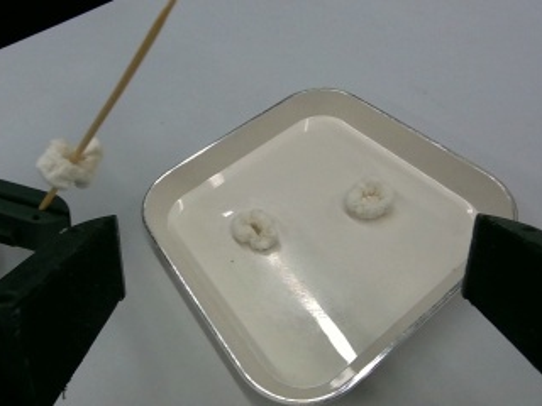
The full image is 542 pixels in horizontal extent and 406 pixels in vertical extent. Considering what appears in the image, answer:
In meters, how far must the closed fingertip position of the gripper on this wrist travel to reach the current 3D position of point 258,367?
0.078

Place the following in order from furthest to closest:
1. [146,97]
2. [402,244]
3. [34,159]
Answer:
[146,97]
[34,159]
[402,244]

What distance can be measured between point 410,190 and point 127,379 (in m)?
0.171

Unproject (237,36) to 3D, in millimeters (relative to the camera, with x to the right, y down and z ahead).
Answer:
(-31, -157, 343)

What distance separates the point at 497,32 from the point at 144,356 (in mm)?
329

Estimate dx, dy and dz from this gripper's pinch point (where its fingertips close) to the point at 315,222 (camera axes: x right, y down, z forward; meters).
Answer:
(0.019, 0.004, 0.087)

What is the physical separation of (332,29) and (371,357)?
0.924ft

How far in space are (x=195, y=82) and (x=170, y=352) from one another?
22.0 centimetres

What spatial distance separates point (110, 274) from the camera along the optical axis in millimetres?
83

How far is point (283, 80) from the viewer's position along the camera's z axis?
290mm

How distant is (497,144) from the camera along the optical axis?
0.218m

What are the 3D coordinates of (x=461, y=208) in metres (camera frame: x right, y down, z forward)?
(0.098, 0.003, 0.192)

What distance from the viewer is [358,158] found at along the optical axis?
22.4cm

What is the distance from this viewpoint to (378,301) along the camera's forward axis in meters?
0.169

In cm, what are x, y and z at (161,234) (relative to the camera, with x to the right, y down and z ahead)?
(-6.1, 1.8, 20.4)

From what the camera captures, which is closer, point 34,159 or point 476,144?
point 476,144

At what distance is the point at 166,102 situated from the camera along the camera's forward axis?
0.296m

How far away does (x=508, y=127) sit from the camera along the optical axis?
0.738 ft

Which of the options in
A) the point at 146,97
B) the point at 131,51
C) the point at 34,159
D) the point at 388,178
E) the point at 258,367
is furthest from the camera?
the point at 131,51

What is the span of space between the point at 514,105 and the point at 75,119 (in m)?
0.324

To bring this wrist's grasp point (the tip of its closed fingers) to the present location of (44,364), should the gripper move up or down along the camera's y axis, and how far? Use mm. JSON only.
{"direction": "down", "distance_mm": 21}

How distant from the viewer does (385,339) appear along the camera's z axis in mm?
152

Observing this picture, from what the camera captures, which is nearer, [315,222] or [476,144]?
[315,222]

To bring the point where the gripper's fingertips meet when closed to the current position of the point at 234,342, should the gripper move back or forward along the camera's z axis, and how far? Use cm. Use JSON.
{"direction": "forward", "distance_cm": 5.0}

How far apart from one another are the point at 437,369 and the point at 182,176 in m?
0.164

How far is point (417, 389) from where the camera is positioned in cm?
14.8

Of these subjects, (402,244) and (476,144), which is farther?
(476,144)
